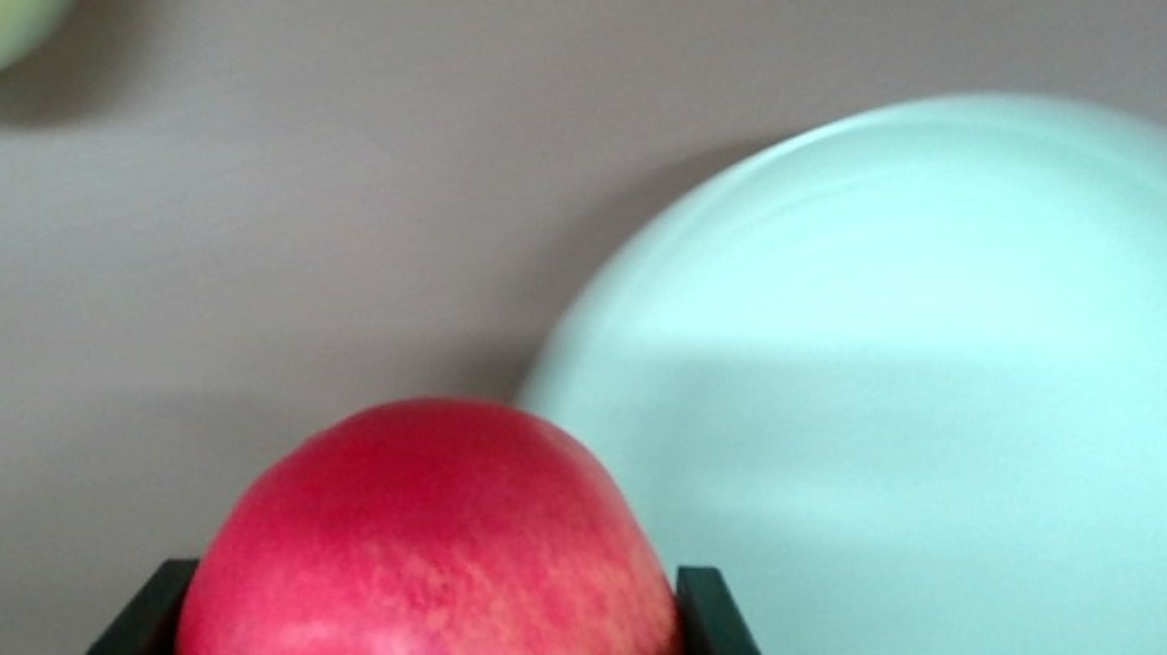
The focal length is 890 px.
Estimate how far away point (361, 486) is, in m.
0.123
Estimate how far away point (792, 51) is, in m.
0.240
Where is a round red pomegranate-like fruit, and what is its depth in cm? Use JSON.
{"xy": [434, 610], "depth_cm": 11.1}
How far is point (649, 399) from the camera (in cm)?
22.7
